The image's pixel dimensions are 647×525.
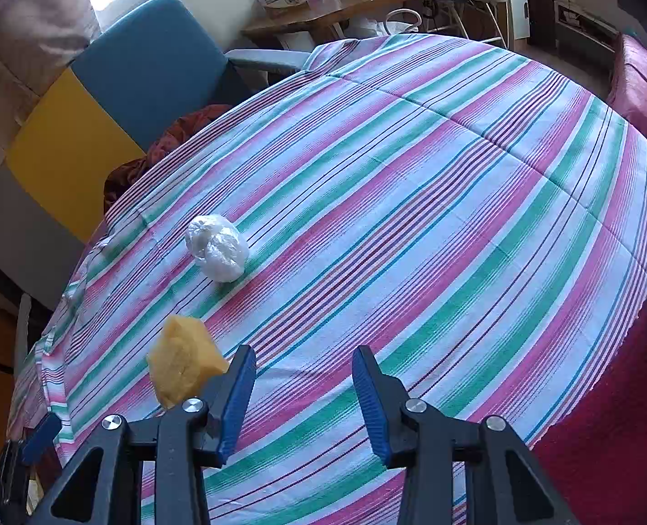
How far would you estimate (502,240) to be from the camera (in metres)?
0.169

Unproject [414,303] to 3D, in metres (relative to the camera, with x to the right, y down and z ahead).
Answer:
(0.059, 0.026, 0.173)

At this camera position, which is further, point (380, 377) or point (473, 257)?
point (473, 257)

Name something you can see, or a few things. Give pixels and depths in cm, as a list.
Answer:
- cloth (445, 195): 20.2 cm

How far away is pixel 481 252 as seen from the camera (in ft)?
0.562

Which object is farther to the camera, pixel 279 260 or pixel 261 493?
pixel 279 260

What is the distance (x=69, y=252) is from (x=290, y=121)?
2.966 feet

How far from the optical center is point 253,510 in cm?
13.0

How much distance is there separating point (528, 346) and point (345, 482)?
138 millimetres

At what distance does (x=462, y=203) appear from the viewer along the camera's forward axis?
194 millimetres

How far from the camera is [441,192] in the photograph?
0.204 meters

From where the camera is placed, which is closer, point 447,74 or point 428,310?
point 428,310

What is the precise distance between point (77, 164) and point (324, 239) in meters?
0.852

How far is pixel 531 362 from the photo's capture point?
0.126 metres

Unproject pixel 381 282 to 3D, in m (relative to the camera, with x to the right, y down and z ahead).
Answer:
(0.039, 0.013, 0.187)

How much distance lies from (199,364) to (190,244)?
0.107m

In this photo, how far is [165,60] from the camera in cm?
54.8

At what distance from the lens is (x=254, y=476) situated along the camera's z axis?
14.5cm
